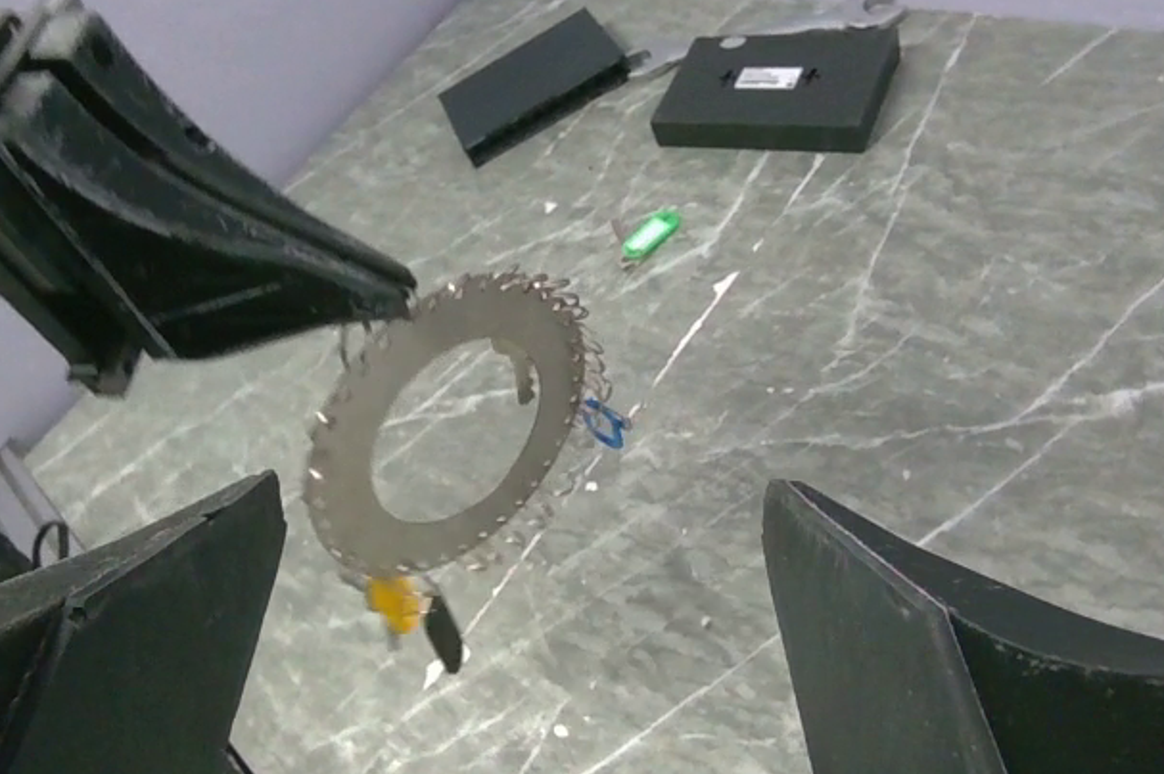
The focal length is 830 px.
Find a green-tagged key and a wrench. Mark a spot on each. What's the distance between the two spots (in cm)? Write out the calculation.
Green-tagged key: pixel (662, 223), depth ≈ 60.3 cm
Wrench: pixel (871, 12), depth ≈ 64.4 cm
Difference in the image plane ≈ 24.2 cm
Depth difference = 64.4 − 60.3 = 4.1 cm
Total distance = √(difference in the image plane² + depth difference²) = √(24.2² + 4.1²) = 24.5 cm
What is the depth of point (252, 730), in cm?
50.8
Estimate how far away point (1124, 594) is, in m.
0.37
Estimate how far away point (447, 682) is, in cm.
47.5
